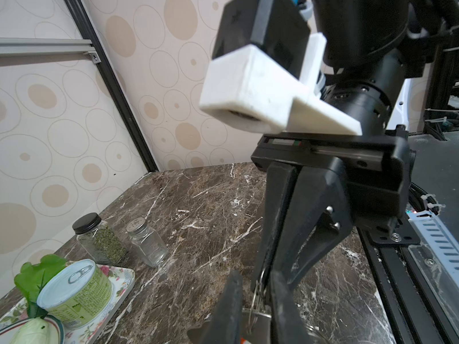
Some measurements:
Q1. If the dark-lidded jar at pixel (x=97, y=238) slid sideways at a constant speed, which way, left or right, would get it out of the photo later?
A: right B: left
A1. A

Q2. If only the left half of the picture were blacked out, would the dark-lidded jar be mostly blacked out too?
A: no B: yes
A2. B

